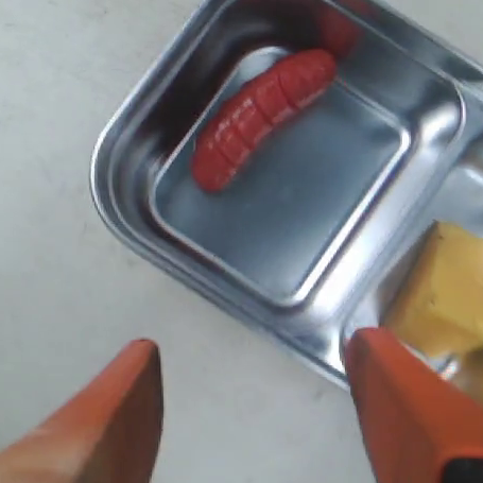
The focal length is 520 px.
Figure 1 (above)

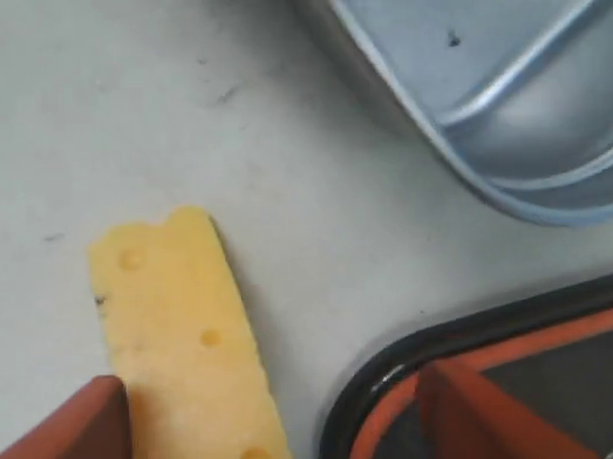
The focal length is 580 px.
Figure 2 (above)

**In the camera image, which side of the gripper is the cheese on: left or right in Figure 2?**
Left

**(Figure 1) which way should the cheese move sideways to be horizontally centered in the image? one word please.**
Left

